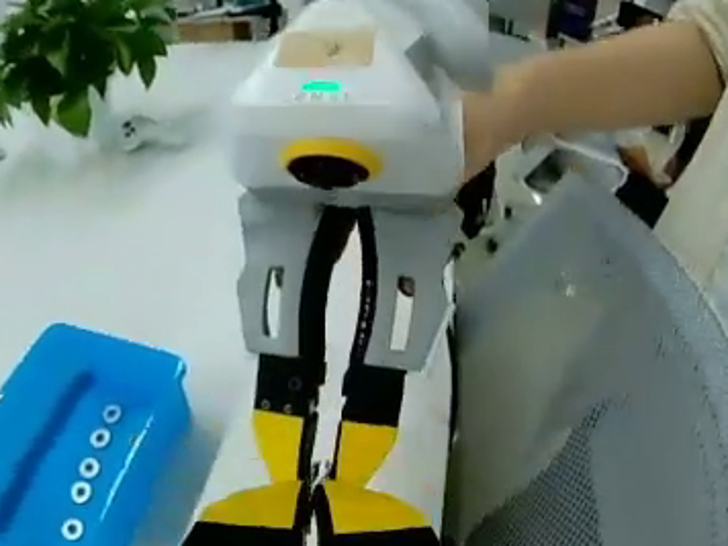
Q: From the camera, how far is the point at [297, 174]? Answer in a sentence.
A: Judging by eye, the point at [297, 174] is 114 mm from the camera.
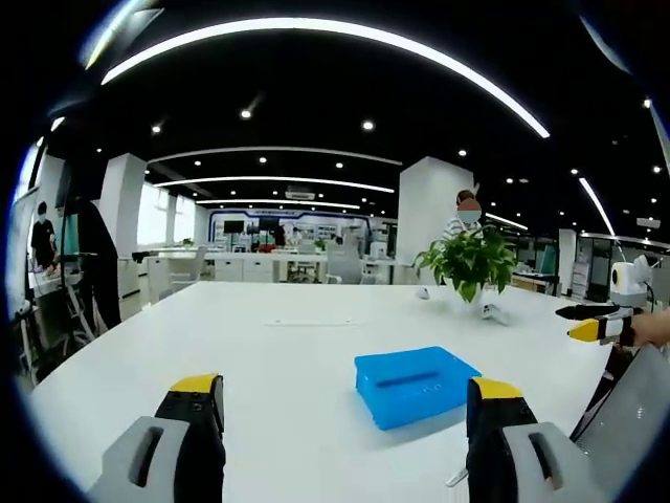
Q: From the camera, how far is the point at [419, 235]? Answer in a sentence.
A: Judging by eye, the point at [419, 235] is 3212 mm from the camera.
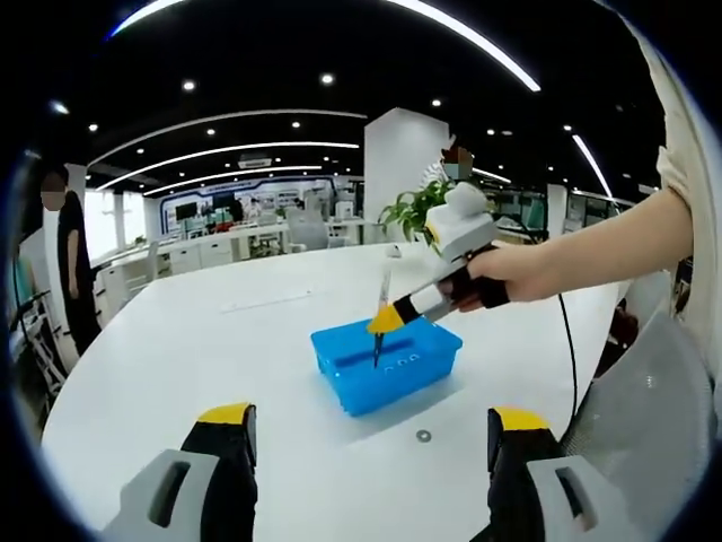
Q: From the camera, how far is the point at [287, 261]? Answer in a sentence.
A: Judging by eye, the point at [287, 261] is 938 mm from the camera.
